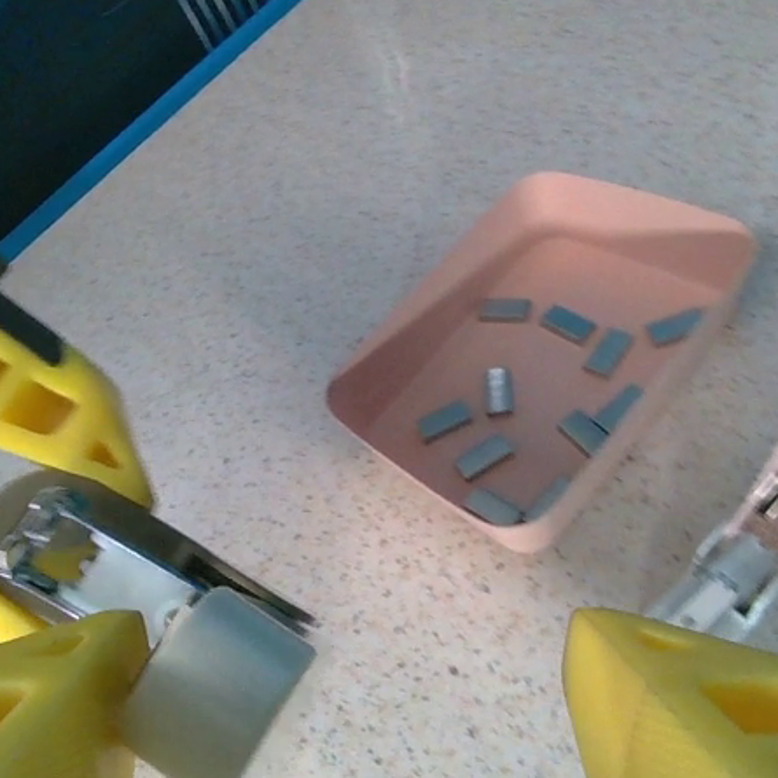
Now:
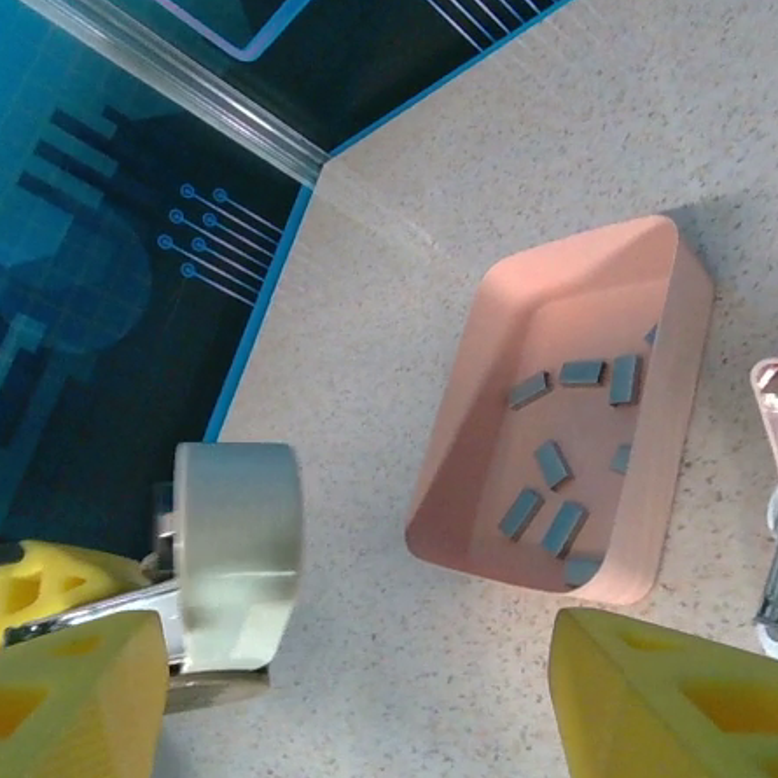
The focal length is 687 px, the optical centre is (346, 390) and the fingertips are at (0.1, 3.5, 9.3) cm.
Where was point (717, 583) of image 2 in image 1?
[609, 571]
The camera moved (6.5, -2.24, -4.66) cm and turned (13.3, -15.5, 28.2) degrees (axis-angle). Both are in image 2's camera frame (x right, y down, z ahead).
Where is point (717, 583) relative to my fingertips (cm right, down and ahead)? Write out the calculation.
In image 1: (609, 571)
Lens distortion: small
Corrected for the turn = (609, 571) rotated by (-13.3, 15.5, -28.2) degrees = (998, 556)
Shift in x = 998 - 717 = 281 px
Pixels from centre = 998 - 346 = 652 px
Depth = (focal length * move right - pixels from centre * move ahead) / shift = (687 * 6.5 - 652 * (-4.66)) / 281 = (4465.5 - (-3038.32)) / 281 = 7503.82 / 281 = 26.7 cm
Right of the camera ≈ 14.6 cm
Down from the camera ≈ 7.6 cm
Offset = (right, down, depth) - fingertips = (14.6, 7.6, 26.7) - (0.1, 3.5, 9.3) = (14.5, 4.1, 17.4) cm
Between the fingers? no
